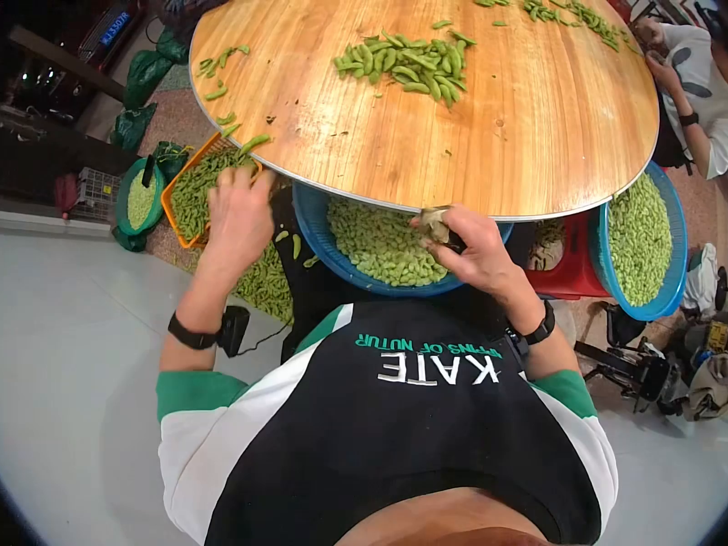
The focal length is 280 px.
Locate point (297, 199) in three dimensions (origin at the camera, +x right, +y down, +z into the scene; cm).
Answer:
(-12.1, -13.2, 48.7)

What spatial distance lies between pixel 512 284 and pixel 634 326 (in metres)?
1.25

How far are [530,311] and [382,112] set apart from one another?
1.066 ft

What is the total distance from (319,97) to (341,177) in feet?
0.45

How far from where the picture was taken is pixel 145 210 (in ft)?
3.50

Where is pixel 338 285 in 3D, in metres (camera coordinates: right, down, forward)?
(-0.045, 0.022, 0.501)

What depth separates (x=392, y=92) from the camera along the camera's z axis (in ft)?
1.11

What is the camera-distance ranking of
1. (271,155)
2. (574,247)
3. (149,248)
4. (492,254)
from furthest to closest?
1. (149,248)
2. (574,247)
3. (271,155)
4. (492,254)

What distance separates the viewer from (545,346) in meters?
0.30

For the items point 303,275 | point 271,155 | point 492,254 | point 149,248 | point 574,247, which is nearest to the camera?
point 492,254

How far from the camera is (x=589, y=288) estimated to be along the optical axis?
574 millimetres

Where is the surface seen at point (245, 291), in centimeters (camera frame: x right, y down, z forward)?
(-49.5, 8.1, 110.1)

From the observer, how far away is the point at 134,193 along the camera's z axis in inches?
41.16

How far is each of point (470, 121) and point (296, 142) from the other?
245 millimetres

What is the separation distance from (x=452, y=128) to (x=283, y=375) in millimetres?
361

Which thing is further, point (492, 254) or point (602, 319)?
point (602, 319)

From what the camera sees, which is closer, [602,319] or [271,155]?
[271,155]

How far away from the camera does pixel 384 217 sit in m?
0.52

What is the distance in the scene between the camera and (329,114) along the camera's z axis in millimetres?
347

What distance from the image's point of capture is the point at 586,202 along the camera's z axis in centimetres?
31.3

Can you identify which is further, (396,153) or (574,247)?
(574,247)

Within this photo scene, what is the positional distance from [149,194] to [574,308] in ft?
6.87

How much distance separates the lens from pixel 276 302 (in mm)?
1050
